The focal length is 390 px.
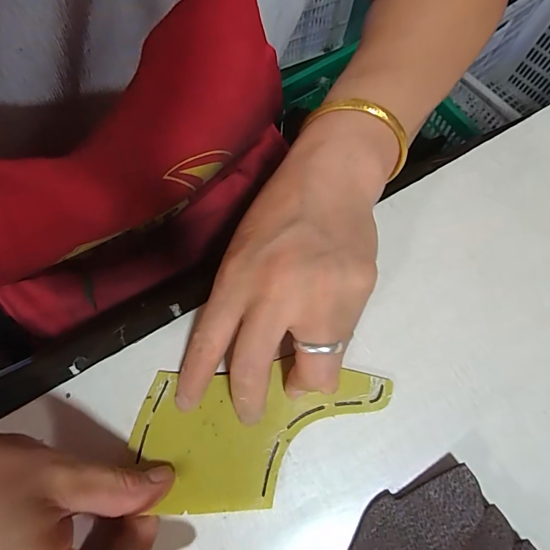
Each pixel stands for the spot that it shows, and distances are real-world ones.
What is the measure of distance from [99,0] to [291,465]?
0.239 meters

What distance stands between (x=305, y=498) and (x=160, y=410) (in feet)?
0.303

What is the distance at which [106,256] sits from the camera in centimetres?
30.0

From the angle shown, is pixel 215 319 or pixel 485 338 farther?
pixel 485 338

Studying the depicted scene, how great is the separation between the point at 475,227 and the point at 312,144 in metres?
0.131

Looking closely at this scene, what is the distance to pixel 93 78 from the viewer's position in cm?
16.7

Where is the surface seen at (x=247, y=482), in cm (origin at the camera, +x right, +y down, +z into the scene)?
(-1.5, 11.1, 20.8)

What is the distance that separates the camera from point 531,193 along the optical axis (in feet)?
0.930

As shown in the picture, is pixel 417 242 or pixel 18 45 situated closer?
pixel 18 45

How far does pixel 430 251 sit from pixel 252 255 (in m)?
0.136

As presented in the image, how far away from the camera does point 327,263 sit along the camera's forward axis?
0.185 meters

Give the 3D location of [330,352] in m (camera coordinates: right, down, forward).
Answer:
(0.024, 0.036, 0.183)

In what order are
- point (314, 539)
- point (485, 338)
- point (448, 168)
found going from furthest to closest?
point (448, 168) > point (485, 338) > point (314, 539)

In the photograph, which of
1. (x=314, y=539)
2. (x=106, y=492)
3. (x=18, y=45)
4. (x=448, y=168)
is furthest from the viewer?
(x=448, y=168)

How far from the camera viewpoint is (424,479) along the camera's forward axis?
8.48 inches

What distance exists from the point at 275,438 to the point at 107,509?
3.57 inches

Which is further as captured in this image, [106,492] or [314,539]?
[314,539]

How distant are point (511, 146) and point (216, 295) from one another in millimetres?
240

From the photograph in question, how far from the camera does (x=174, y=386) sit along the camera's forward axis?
225 millimetres

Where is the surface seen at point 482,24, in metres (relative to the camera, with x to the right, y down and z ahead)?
(0.128, -0.157, 0.258)

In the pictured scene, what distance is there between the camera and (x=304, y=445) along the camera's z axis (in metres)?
0.221

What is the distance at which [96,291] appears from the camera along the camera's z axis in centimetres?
30.2

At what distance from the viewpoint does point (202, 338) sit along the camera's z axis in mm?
203
